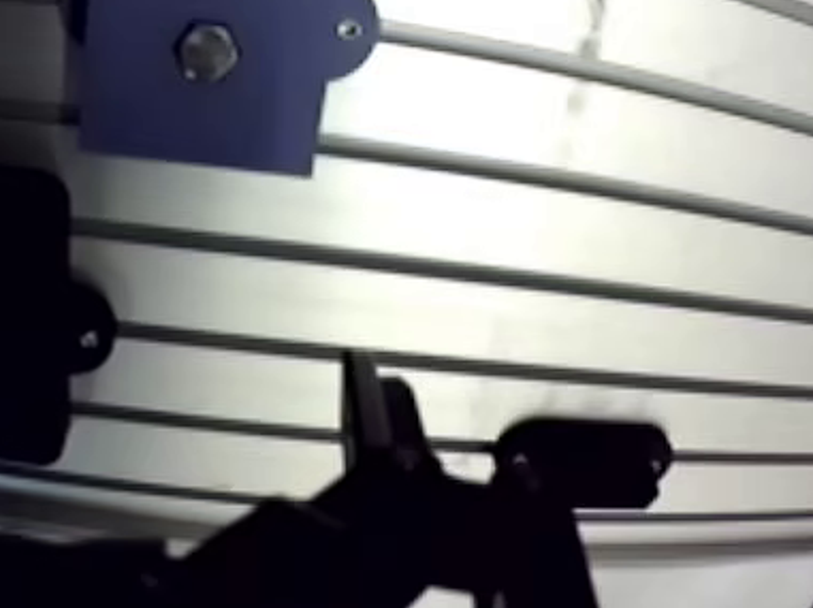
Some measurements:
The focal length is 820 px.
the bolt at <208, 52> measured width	0.02 m
